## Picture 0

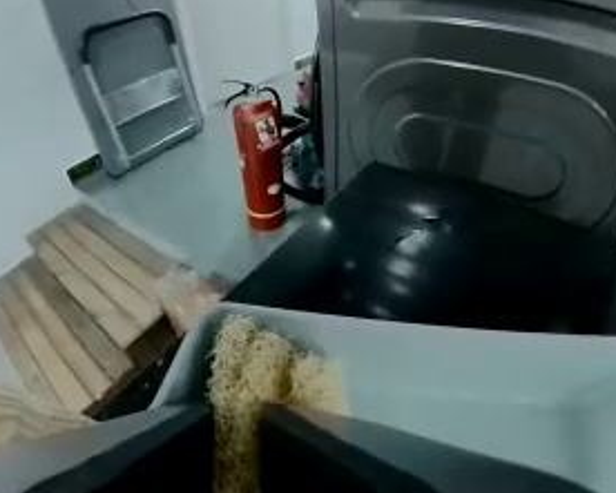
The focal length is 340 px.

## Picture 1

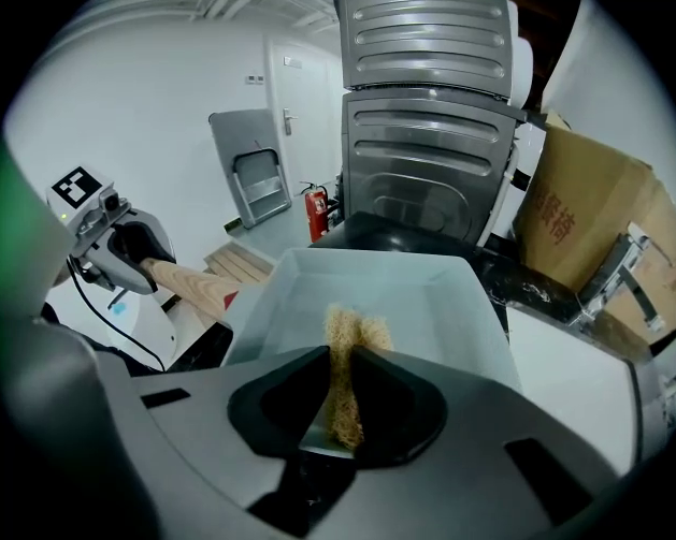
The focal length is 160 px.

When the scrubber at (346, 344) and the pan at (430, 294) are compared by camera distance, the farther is the pan.
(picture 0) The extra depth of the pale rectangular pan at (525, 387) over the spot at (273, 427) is 3 cm.
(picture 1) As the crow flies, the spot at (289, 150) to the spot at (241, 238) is 135 cm.
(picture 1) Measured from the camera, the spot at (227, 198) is 136 cm away.
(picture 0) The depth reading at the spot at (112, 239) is 125 cm.
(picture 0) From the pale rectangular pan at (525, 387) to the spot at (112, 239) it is 144 cm.
